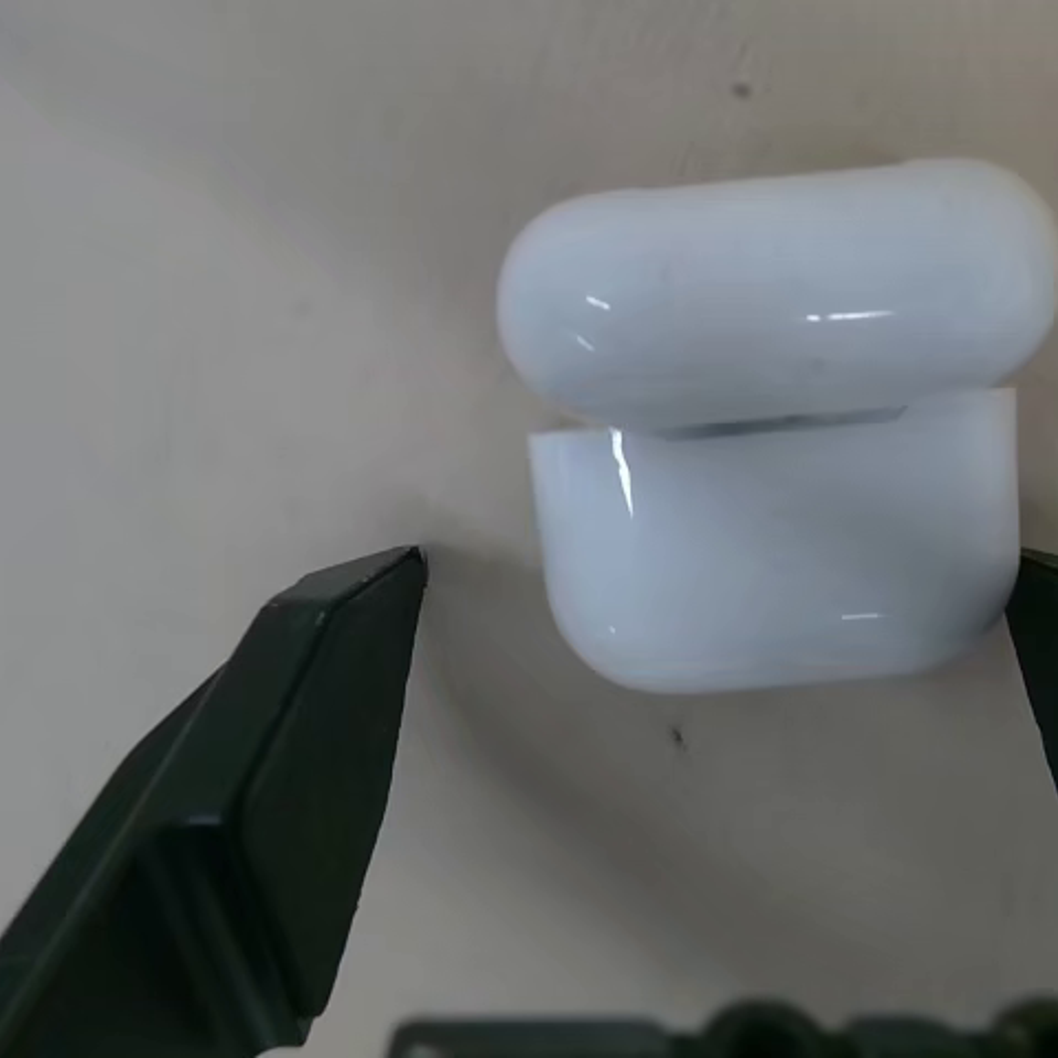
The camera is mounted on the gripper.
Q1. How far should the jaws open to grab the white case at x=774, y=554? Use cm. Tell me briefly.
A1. Maybe 4.8 cm.

